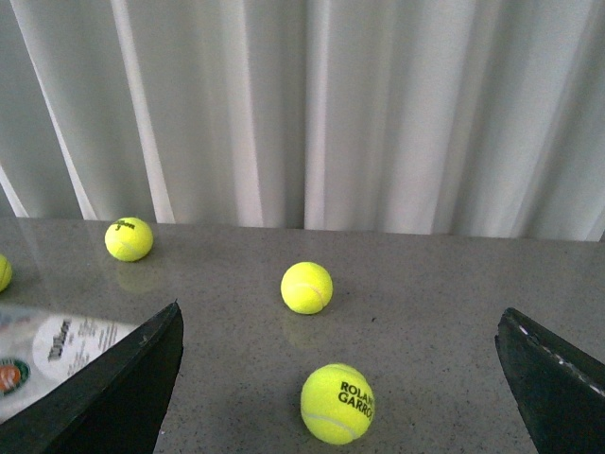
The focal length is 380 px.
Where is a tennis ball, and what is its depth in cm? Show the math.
Location: (307, 288)
Edge pixels: (281, 288), (332, 288)
Apparent size = 332 - 281 = 51 px
Real size ≈ 6.5 cm
Distance = focal length · real size / apparent size = 380 · 6.5 / 51 = 48.4 cm
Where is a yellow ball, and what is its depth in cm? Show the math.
Location: (337, 397)
Edge pixels: (303, 420), (369, 387)
Apparent size = √((369 - 303)² + (420 - 387)²) = 74 px
Real size ≈ 6.6 cm
Distance = focal length · real size / apparent size = 380 · 6.6 / 74 = 33.9 cm
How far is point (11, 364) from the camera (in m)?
0.420
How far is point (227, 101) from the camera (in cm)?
59.9
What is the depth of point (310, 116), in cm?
59.0
